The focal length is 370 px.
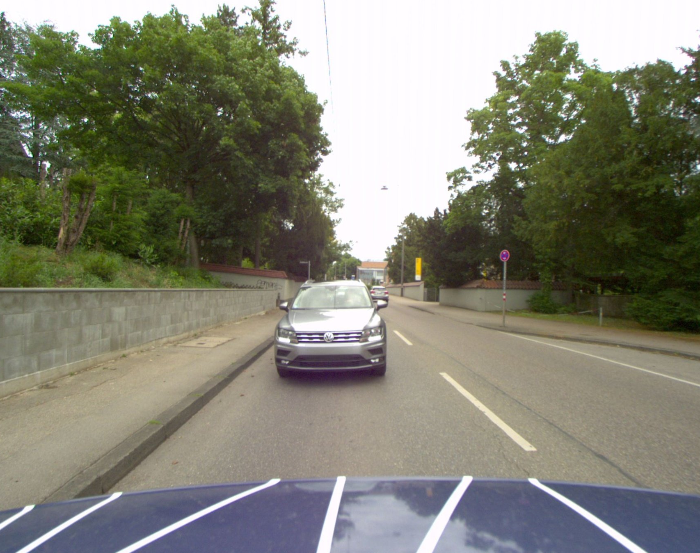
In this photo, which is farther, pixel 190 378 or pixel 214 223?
pixel 214 223

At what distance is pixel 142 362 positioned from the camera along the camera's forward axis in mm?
6876

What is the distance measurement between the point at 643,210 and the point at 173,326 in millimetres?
15637

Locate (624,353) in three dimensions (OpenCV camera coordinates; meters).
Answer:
(7.39, 2.08, 10.19)

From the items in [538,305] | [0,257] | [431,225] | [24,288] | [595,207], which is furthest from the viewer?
[431,225]

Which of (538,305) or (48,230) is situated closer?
(48,230)

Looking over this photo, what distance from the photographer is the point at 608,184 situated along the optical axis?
14346mm

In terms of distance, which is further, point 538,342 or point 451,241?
point 451,241

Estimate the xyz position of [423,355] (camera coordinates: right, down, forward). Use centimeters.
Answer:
(166, 180, 850)

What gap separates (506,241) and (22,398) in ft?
84.4

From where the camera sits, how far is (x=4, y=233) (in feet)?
26.3

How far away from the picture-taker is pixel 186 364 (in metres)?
6.92

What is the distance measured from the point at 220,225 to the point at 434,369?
14.5m

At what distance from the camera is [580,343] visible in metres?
11.3

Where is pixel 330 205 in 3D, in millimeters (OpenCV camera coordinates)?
(-1990, -7015, 37347)

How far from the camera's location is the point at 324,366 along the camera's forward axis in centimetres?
539

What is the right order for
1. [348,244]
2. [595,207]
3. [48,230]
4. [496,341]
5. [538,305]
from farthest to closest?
[348,244]
[538,305]
[595,207]
[496,341]
[48,230]

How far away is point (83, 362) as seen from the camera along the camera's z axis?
217 inches

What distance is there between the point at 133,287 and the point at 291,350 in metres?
5.02

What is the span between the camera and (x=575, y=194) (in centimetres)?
1419

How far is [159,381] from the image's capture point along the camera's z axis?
18.7ft

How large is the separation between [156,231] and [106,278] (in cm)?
523

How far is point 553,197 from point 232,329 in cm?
1231
